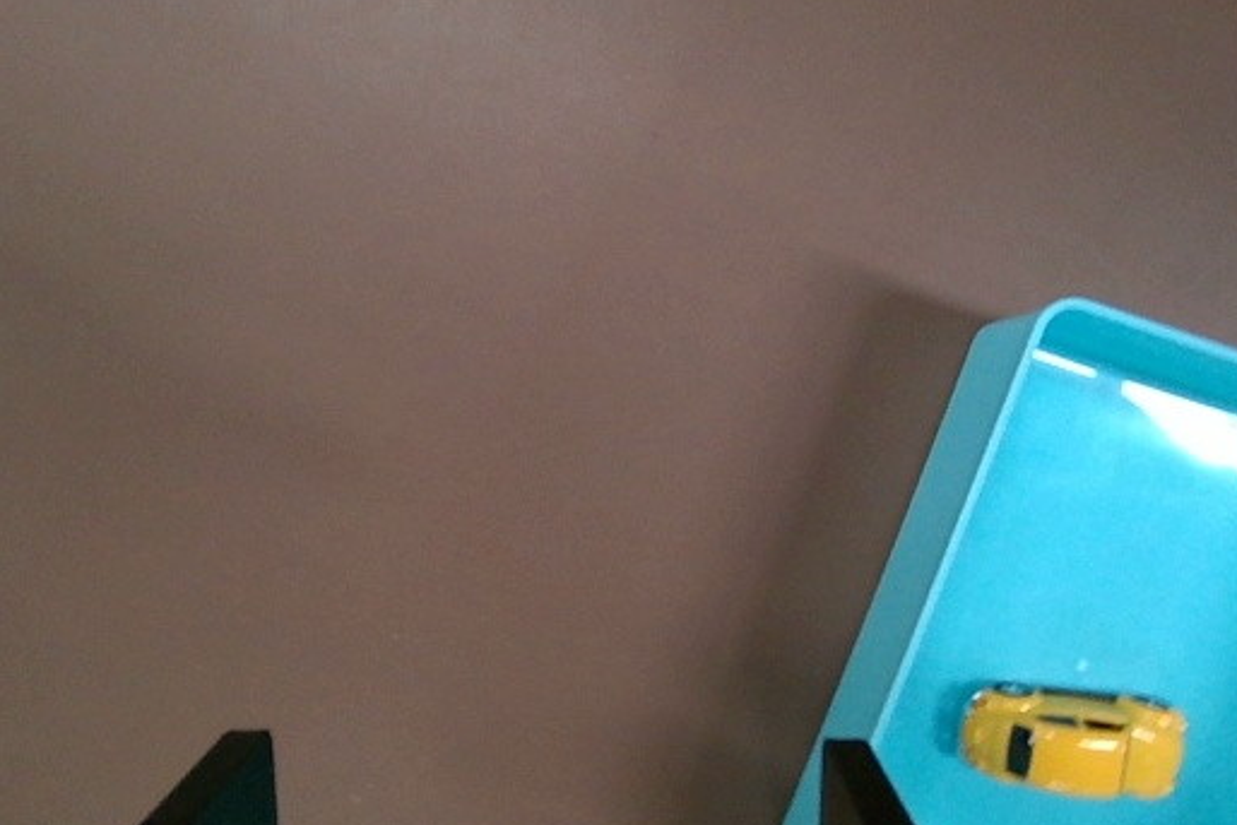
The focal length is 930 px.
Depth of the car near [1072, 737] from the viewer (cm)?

44.0 centimetres, roughly.

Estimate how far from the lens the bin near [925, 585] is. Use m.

Approximately 0.382 metres.

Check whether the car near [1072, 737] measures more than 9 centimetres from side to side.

no

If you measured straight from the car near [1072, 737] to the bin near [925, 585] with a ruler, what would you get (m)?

Just about 0.136 metres.

